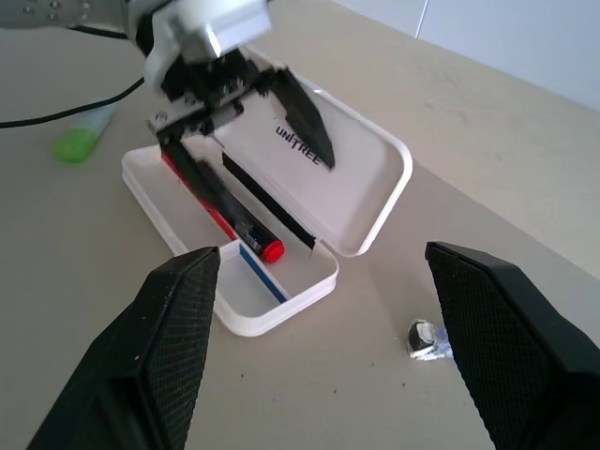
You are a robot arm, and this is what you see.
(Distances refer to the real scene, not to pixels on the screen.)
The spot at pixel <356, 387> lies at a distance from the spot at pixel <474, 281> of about 15.4cm.
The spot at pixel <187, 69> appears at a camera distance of 21.2cm.
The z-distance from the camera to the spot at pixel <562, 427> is 5.8cm.
